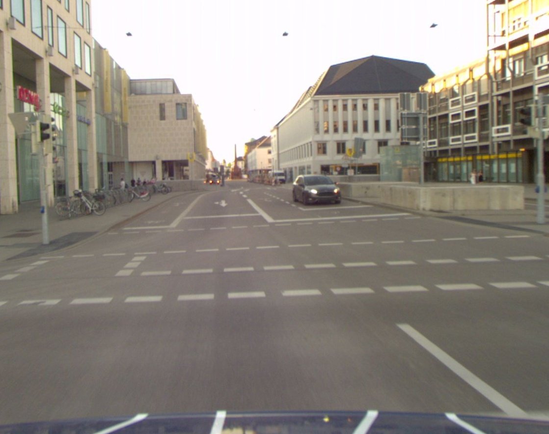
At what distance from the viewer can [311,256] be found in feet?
30.8

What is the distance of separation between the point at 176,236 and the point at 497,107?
39.2 metres

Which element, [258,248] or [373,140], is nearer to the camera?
[258,248]

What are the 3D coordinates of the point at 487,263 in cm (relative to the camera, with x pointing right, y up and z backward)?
(369, -79, -856)

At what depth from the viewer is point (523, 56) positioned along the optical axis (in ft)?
129

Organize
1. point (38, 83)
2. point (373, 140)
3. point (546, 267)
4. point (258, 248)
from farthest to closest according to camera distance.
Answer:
point (373, 140)
point (38, 83)
point (258, 248)
point (546, 267)

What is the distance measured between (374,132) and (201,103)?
27.5 m

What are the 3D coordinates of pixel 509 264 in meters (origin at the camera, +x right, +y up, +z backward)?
(3.98, -0.79, -8.37)

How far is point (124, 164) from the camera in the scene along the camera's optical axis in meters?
68.0

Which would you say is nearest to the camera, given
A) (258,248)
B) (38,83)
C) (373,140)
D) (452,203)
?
(258,248)

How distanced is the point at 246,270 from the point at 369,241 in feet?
13.3

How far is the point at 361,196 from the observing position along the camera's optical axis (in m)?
24.7

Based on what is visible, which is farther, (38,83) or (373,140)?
(373,140)

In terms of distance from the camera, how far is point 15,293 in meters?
6.97

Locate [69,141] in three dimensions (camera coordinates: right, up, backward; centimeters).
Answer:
(-1495, 544, -3049)

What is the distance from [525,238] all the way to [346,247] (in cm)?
427

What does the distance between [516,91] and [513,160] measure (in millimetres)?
7966

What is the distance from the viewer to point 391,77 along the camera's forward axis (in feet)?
230

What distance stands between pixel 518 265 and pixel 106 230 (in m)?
12.0

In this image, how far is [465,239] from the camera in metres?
11.2

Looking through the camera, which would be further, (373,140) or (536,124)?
(373,140)

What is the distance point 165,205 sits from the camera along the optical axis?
27.3m

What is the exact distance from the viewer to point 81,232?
14.6 meters
